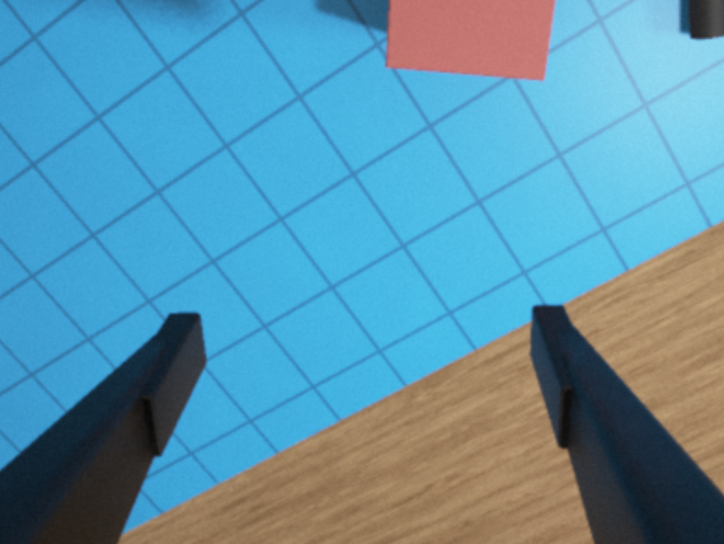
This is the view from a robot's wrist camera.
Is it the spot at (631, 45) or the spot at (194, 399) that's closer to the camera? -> The spot at (631, 45).
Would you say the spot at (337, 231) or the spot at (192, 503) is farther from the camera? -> The spot at (192, 503).
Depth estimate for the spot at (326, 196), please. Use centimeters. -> 43.2 cm.
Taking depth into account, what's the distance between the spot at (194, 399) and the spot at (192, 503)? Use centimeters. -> 106.6 cm.
